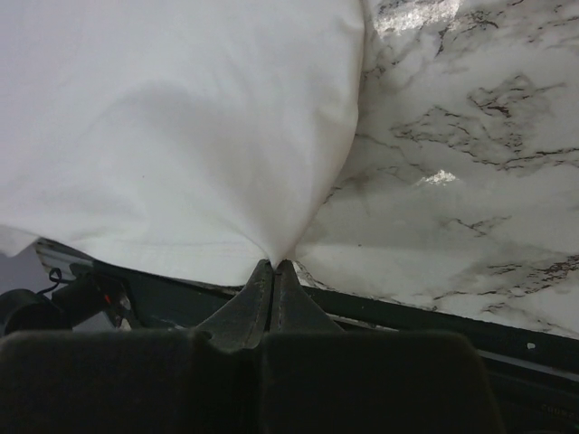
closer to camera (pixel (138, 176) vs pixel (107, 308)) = pixel (138, 176)
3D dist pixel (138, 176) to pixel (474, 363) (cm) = 30.6
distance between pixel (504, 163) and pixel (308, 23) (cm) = 12.5
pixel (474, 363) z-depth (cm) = 3.2
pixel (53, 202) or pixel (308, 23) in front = pixel (308, 23)
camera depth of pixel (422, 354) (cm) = 3.2
